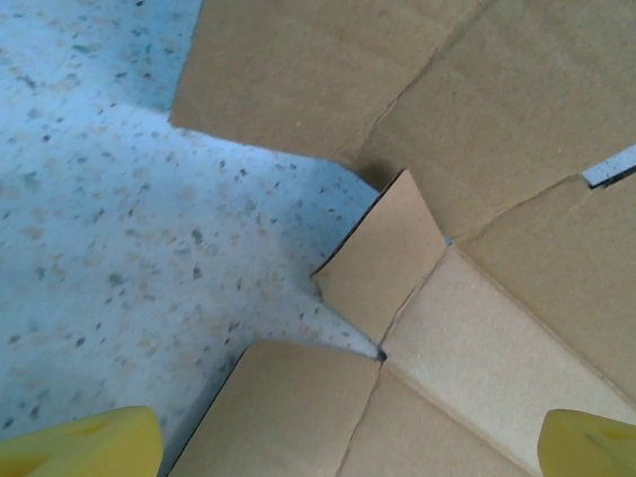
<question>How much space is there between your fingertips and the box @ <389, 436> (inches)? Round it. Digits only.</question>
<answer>3</answer>
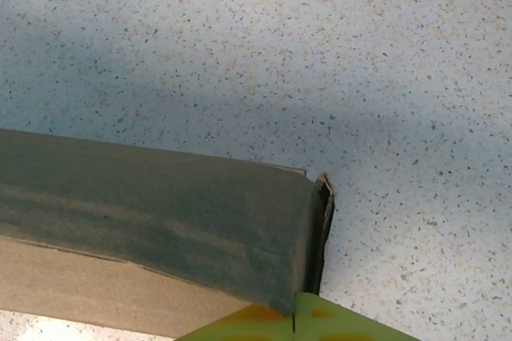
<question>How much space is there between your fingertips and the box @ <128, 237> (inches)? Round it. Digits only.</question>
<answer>2</answer>
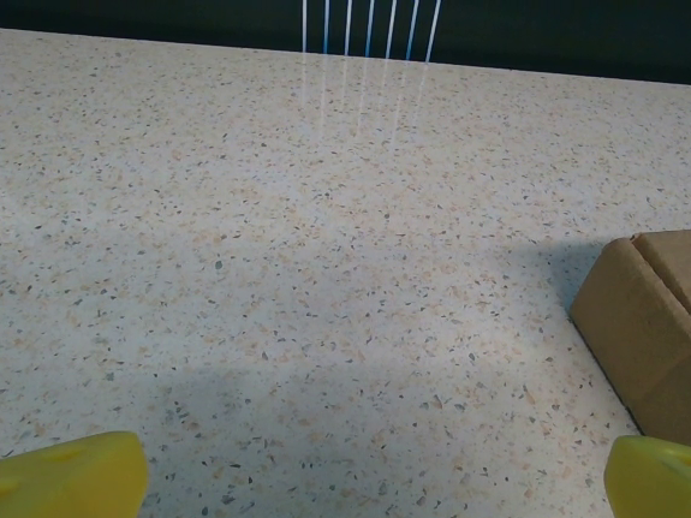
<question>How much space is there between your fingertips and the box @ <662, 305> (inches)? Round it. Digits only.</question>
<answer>5</answer>
